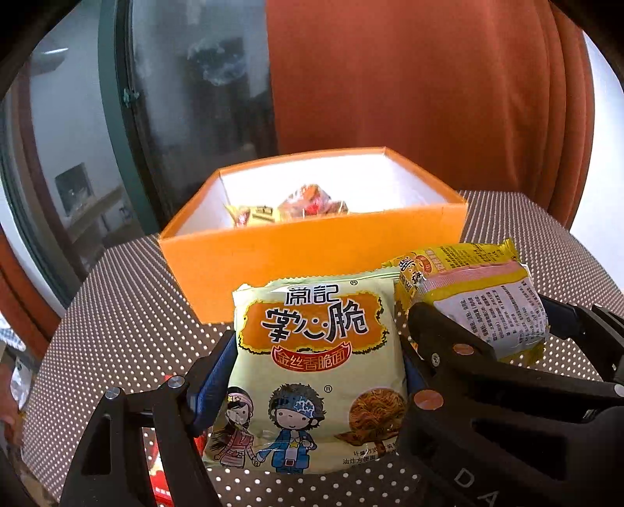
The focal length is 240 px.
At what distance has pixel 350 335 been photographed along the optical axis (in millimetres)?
91

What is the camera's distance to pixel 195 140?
0.501 meters

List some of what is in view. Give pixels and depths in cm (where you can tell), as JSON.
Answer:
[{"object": "open orange box", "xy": [312, 257], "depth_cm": 18.7}, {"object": "rust-coloured curtain", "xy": [429, 78]}, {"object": "dotted worktop", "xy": [116, 312], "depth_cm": 27.1}, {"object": "dark-framed window", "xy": [116, 116]}, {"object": "pale green noodle packet", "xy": [318, 374], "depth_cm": 8.3}]

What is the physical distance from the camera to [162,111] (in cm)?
42.1

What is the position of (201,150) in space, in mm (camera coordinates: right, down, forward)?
(-298, -317, 522)

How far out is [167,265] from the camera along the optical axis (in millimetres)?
347

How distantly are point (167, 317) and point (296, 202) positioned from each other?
0.791 feet

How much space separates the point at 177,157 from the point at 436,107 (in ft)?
2.076

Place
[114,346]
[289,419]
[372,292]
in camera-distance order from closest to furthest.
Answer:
[289,419] < [372,292] < [114,346]

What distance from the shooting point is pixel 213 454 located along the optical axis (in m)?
0.065

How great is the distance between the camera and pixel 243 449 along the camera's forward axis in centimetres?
6.8

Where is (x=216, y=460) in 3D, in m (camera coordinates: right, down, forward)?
(-0.037, 0.072, 0.064)

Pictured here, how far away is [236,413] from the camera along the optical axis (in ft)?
0.244

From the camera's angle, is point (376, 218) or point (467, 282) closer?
point (467, 282)

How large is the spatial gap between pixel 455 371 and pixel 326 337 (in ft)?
0.164

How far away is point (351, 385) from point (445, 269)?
78 mm

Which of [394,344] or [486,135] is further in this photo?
[486,135]

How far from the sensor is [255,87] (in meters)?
0.440
